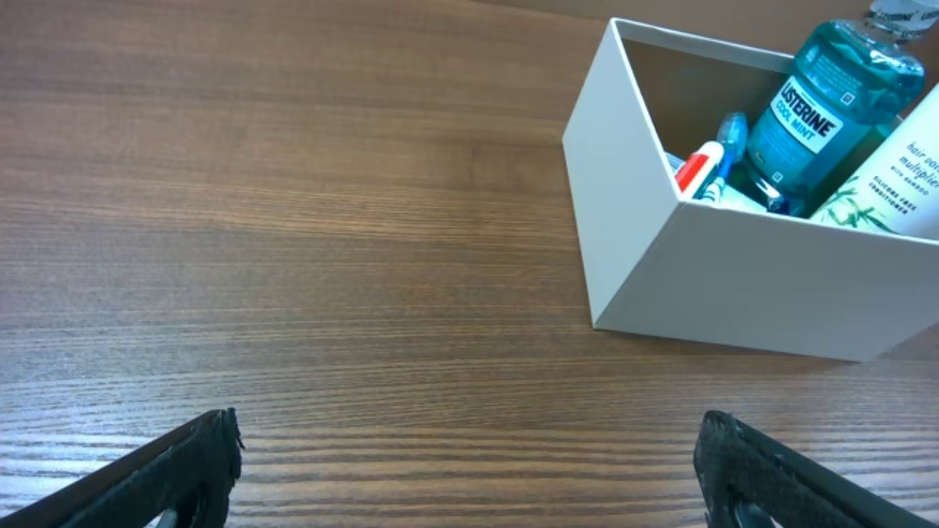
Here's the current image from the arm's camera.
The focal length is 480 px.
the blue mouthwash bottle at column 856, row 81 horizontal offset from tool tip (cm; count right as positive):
23.0
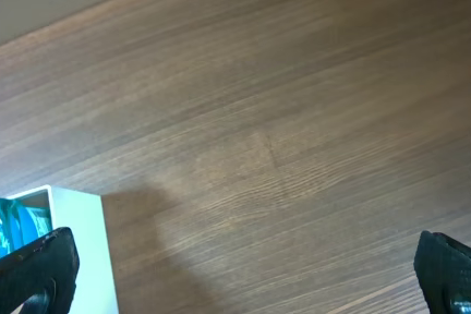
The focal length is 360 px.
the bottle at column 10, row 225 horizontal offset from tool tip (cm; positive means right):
-22.0
